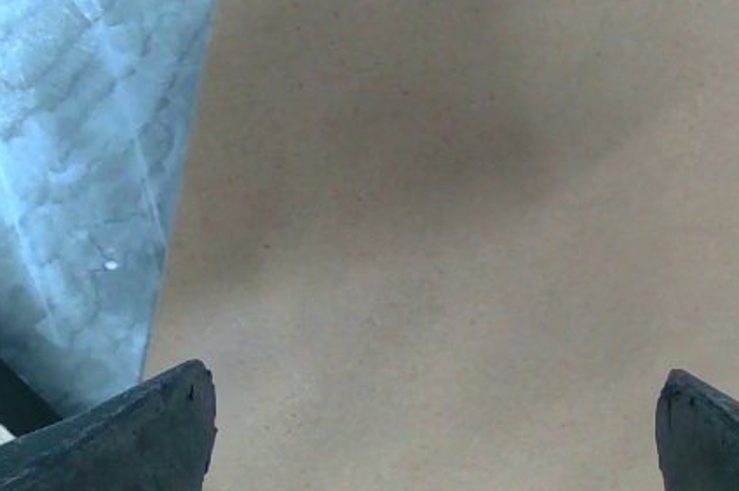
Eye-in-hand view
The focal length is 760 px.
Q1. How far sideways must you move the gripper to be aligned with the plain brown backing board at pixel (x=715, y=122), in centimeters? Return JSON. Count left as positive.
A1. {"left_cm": -7}

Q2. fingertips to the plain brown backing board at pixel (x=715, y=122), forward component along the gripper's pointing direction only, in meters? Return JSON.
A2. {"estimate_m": 0.09}

